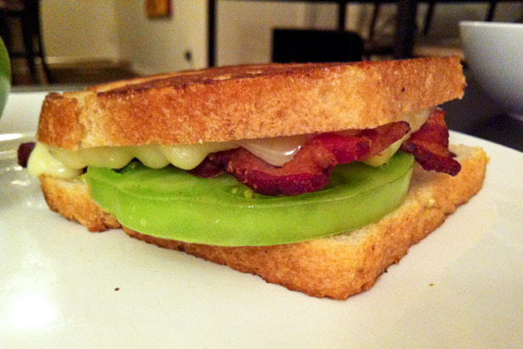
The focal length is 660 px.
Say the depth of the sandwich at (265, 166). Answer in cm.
17.9 cm
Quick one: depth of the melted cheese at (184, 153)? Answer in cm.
18.6 cm
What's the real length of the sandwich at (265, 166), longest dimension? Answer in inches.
5.0 in
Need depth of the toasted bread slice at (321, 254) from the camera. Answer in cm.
17.9 cm
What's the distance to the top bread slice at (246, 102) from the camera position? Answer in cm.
17.5 cm
